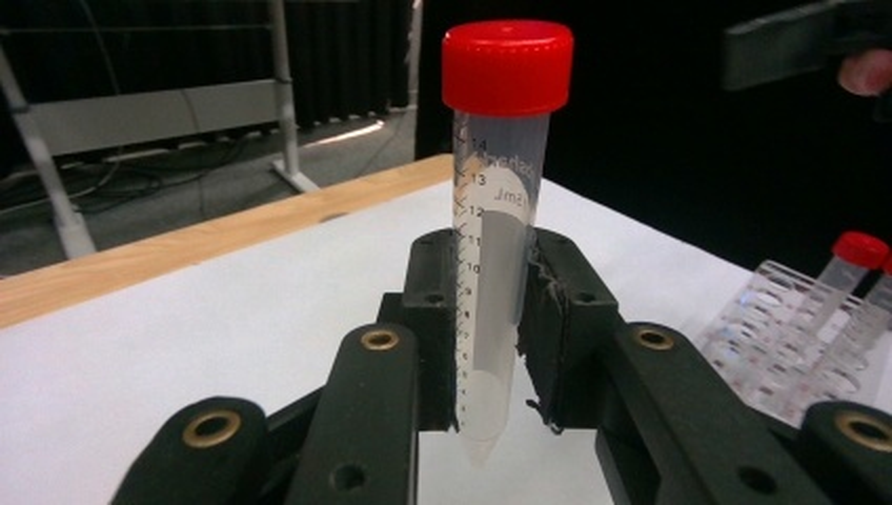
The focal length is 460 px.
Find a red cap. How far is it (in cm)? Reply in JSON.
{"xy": [510, 55], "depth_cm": 6.0}
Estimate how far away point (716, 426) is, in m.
0.052
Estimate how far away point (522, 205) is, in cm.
7.3
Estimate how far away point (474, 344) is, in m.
0.091
